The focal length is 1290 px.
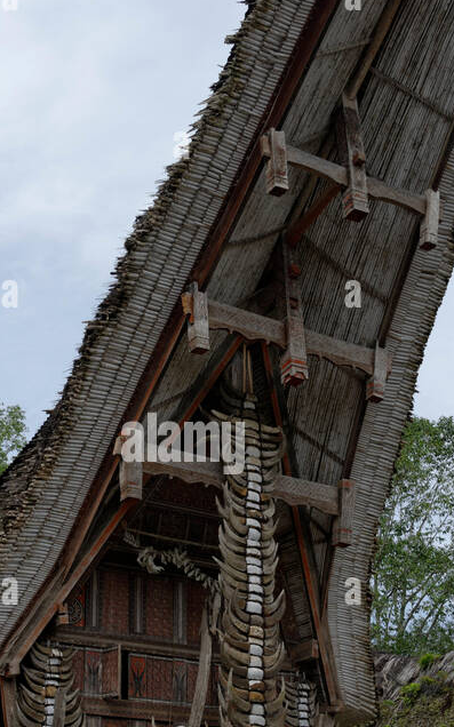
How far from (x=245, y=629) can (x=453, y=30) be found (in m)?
6.74

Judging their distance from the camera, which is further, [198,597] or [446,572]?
[446,572]

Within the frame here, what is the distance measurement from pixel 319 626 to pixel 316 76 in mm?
6020

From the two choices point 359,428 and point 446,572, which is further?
point 446,572

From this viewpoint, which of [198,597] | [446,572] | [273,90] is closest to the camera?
[273,90]

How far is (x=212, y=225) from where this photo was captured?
12.7m

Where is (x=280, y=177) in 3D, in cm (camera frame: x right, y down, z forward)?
(49, -170, 1213)

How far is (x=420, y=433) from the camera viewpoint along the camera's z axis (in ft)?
115

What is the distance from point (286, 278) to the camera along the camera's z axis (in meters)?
13.6

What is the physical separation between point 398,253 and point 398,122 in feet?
4.85

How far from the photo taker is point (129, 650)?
13.8m

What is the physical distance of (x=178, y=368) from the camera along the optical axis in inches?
529

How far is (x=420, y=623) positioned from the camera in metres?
34.0

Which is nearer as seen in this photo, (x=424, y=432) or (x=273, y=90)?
(x=273, y=90)

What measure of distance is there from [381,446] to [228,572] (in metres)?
3.40

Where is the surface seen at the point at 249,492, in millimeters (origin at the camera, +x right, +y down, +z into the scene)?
(230, 1286, 12818)

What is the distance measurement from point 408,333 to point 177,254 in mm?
3399

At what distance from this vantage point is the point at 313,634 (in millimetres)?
14587

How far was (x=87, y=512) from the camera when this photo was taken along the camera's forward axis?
13.1m

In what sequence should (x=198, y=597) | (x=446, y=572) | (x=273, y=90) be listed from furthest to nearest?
(x=446, y=572) → (x=198, y=597) → (x=273, y=90)

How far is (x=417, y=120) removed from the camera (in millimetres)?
14275

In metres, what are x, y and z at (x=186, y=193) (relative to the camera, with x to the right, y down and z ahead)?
(-0.39, -1.61, 12.53)

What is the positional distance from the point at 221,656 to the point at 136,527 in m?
2.59
